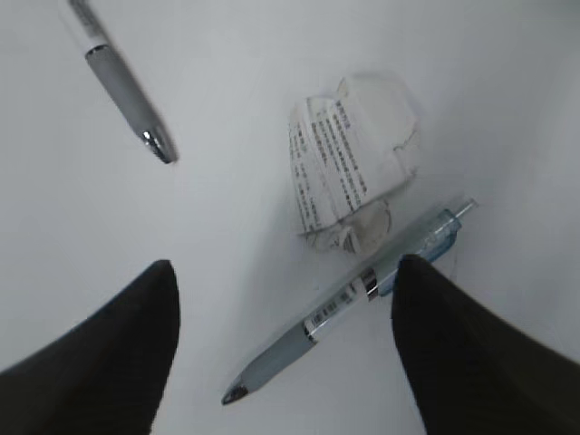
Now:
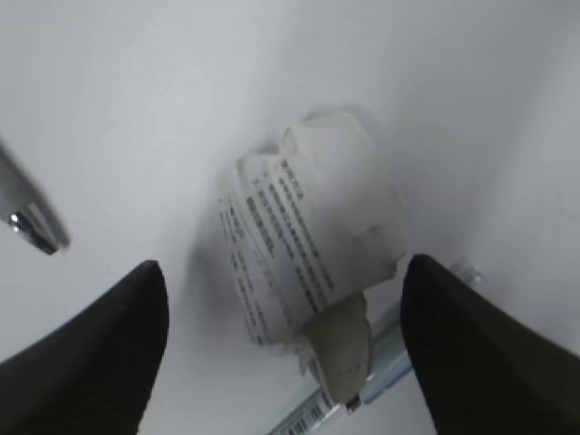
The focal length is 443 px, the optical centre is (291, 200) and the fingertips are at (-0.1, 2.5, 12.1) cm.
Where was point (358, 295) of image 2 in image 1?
[382, 200]
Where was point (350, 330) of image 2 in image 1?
[376, 216]
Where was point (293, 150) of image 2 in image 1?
[345, 94]
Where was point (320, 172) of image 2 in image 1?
[363, 109]
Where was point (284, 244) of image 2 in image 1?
[334, 161]
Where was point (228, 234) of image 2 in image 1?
[294, 152]
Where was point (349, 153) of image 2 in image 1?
[383, 99]
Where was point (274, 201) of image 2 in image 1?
[328, 130]
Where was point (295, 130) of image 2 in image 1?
[348, 80]
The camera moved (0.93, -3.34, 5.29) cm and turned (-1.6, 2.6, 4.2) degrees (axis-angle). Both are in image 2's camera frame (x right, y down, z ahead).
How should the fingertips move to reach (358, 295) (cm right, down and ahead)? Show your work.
Match in image 1: (382, 200)
Lens distortion: small
Without the rotation = (382, 200) rotated by (1.6, -2.6, -4.2) degrees = (361, 182)
Shift in y = 182 − 295 = -113 px
Pixels from centre = 182 − 200 = -18 px
Depth = (focal length × move down − pixels from centre × move ahead) / shift = (443 × (-3.34) − (-18) × 5.29) / (-113) = (-1479.62 − (-95.22)) / (-113) = -1384.4 / (-113) = 12.3 cm
Right of the camera = (x − centre x) × depth / focal length = (358 − 291) × 12.3 / 443 = 1.9 cm
Down from the camera = (y − centre y) × depth / focal length = (295 − 200) × 12.3 / 443 = 2.6 cm
Offset = (right, down, depth) − fingertips = (1.9, 2.6, 12.3) − (-0.1, 2.5, 12.1) = (2.0, 0.1, 0.2) cm
Between the fingers? yes
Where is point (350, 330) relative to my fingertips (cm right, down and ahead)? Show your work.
Match in image 1: (376, 216)
Lens distortion: small
Without the rotation = (376, 216) rotated by (1.6, -2.6, -4.2) degrees = (356, 198)
Shift in y = 198 − 330 = -132 px
Pixels from centre = 198 − 200 = -2 px
Depth = (focal length × move down − pixels from centre × move ahead) / shift = (443 × (-3.34) − (-2) × 5.29) / (-132) = (-1479.62 − (-10.58)) / (-132) = -1469.04 / (-132) = 11.1 cm
Right of the camera = (x − centre x) × depth / focal length = (350 − 291) × 11.1 / 443 = 1.5 cm
Down from the camera = (y − centre y) × depth / focal length = (330 − 200) × 11.1 / 443 = 3.3 cm
Offset = (right, down, depth) − fingertips = (1.5, 3.3, 11.1) − (-0.1, 2.5, 12.1) = (1.6, 0.8, -1.0) cm
Between the fingers? yes
